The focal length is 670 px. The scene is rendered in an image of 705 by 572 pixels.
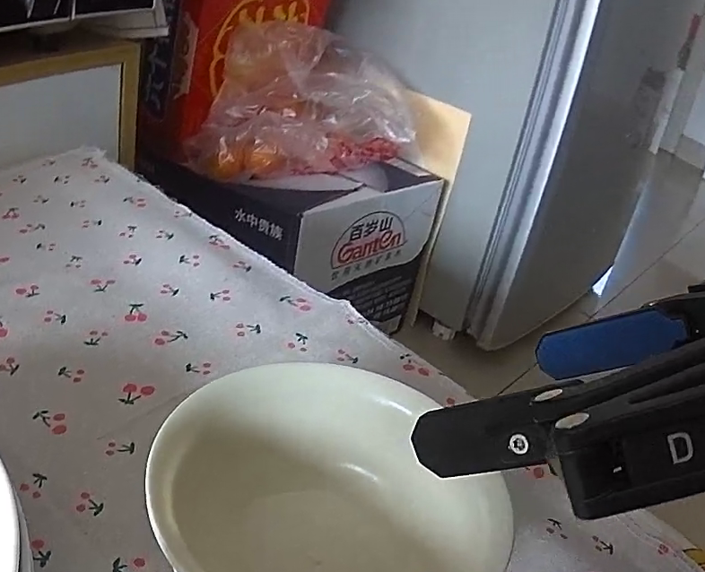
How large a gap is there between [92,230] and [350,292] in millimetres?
414

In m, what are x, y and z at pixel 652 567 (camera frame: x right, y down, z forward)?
(0.136, 0.117, 0.254)

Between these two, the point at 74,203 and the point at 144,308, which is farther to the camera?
the point at 74,203

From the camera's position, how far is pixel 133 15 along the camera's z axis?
0.556 m

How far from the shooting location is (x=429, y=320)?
0.982 meters

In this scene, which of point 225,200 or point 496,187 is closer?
point 225,200

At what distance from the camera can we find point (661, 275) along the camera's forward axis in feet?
4.669

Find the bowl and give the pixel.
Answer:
(329, 529)

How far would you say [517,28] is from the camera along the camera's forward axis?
733mm

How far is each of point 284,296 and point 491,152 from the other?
1.678 ft

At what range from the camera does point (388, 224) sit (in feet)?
2.576

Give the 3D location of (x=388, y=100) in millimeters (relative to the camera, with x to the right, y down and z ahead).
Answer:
(42, -204, 712)

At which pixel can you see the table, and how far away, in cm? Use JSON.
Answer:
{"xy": [82, 323], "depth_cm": 33.1}

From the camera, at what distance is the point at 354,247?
0.755 m

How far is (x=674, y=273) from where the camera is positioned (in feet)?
4.826

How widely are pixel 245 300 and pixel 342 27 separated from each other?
0.630m

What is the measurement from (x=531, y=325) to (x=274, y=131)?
0.494 meters

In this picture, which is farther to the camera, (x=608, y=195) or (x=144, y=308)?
(x=608, y=195)

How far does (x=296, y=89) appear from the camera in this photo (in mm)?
717
